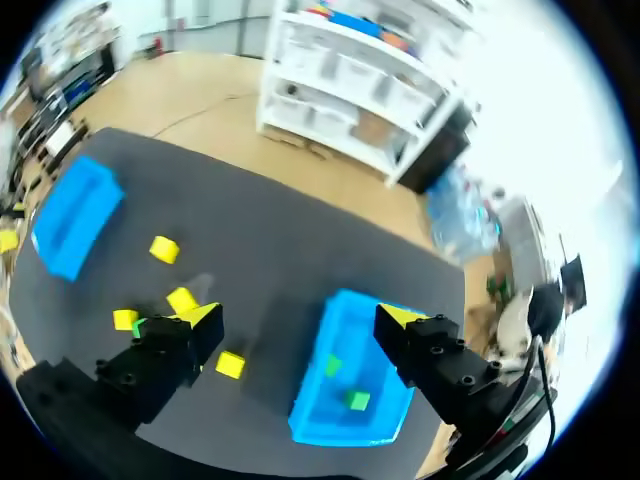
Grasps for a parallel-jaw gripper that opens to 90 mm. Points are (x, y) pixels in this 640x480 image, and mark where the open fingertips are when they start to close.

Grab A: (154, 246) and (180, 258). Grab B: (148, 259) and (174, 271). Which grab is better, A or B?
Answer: A

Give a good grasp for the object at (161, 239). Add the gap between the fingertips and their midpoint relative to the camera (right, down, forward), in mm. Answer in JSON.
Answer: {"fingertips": [[159, 268], [172, 236]], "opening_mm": 59, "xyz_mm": [-234, 31, 292]}

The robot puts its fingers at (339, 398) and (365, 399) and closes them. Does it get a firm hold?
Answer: Yes

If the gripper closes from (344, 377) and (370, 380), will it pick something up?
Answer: No

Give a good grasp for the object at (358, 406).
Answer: [[340, 413], [366, 382]]

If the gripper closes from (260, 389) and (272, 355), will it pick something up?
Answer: No

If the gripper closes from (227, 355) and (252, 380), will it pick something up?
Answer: No

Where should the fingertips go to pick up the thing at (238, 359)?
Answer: [[213, 355], [249, 369]]

